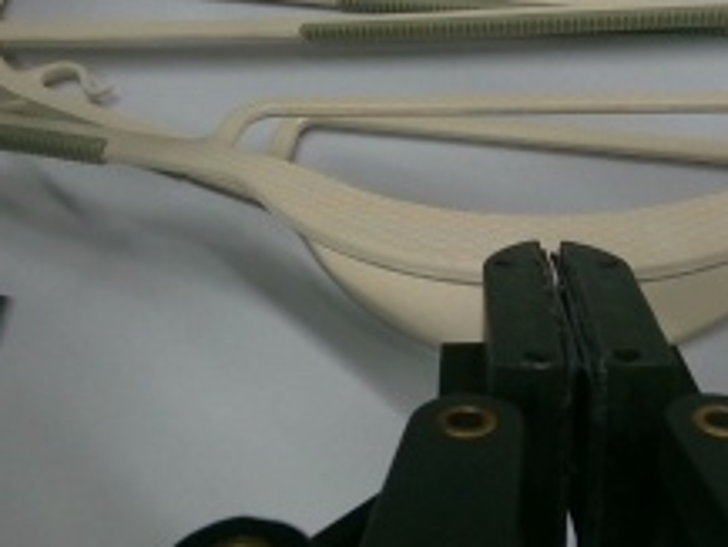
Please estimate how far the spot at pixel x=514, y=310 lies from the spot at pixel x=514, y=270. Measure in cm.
~1.1 centimetres.
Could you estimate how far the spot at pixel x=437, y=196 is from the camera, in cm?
~19.9 centimetres.
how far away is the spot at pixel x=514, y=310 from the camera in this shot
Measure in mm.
~85 millimetres.
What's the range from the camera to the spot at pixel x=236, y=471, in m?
~0.175 metres.
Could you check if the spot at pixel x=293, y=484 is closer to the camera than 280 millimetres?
Yes.
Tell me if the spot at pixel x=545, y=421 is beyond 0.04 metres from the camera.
Yes.
